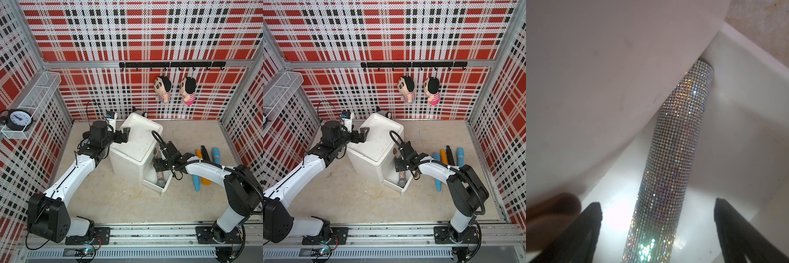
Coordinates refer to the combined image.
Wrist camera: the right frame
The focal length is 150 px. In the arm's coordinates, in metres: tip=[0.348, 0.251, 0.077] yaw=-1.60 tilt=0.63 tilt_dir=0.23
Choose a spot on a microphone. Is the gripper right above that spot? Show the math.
Microphone: at (672, 159)
Spot straight below the gripper: (661, 202)
Offset right in the image: about 0.009 m
Offset up in the image: about 0.031 m
Image right, in the arm's axes = (cos(yaw), sin(yaw)) = (cos(-1.60), sin(-1.60)) = (-0.029, -1.000)
Image up, in the arm's axes = (-sin(yaw), cos(yaw)) = (1.000, -0.029)
Move = offset right * image right + offset up * image up = 0.009 * (-0.029, -1.000) + 0.031 * (1.000, -0.029) = (0.031, -0.010) m
Goal = tip + move = (0.348, 0.251) + (0.031, -0.010) = (0.379, 0.241) m
Length of the move = sqrt(0.031^2 + (-0.010)^2) = 0.033 m
Lined up (within 0.02 m)? 0.033 >= 0.02, so no
